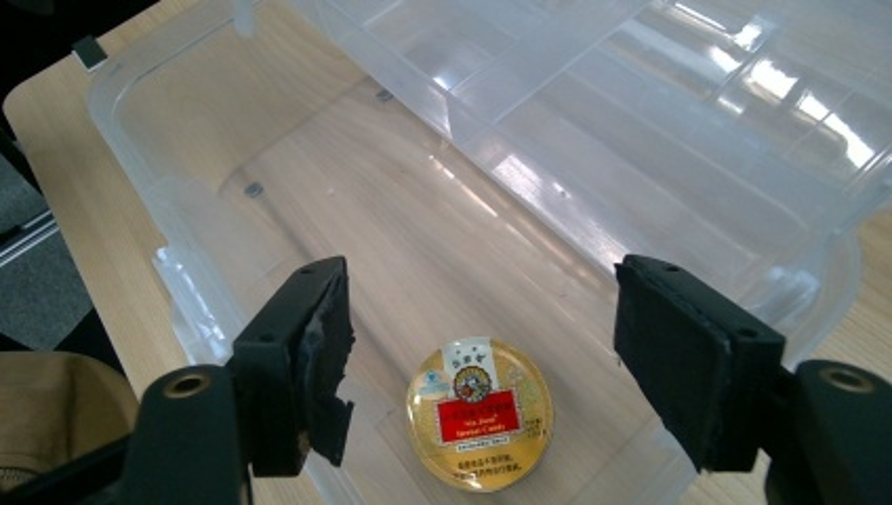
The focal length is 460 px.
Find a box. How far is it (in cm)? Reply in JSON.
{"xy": [598, 131], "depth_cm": 30.6}
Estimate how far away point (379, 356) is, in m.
0.259
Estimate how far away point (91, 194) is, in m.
0.351
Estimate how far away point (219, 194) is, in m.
0.330
